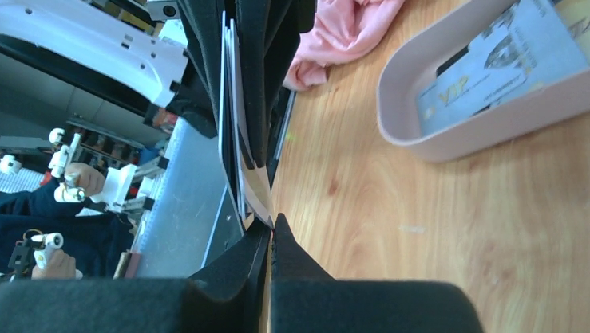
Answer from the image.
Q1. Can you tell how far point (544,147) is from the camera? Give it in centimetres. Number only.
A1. 21.5

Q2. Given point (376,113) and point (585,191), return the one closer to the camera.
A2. point (585,191)

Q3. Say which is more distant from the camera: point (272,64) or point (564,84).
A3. point (564,84)

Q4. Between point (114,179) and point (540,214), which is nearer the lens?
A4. point (540,214)

